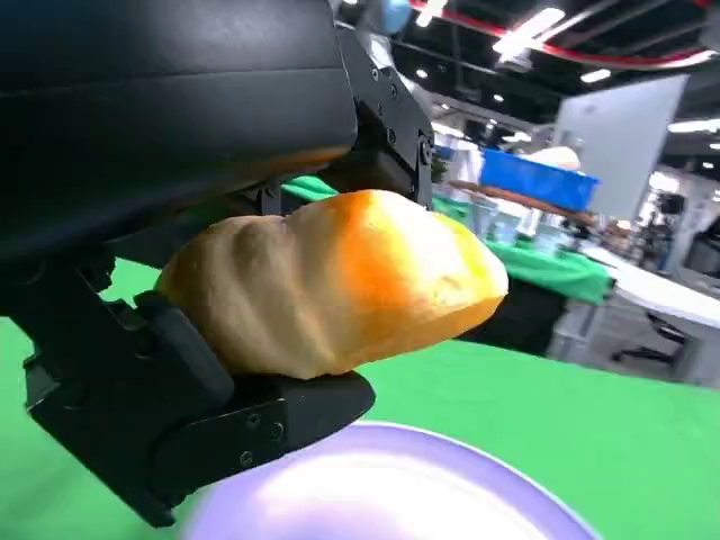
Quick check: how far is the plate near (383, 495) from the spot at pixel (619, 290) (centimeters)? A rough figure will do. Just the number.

85

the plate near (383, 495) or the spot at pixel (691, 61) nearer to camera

plate near (383, 495)

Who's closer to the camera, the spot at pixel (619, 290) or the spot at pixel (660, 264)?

spot at pixel (619, 290)

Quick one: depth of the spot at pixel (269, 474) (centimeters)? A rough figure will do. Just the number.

22

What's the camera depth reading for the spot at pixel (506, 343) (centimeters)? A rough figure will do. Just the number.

87

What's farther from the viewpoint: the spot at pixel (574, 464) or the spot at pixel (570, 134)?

spot at pixel (570, 134)

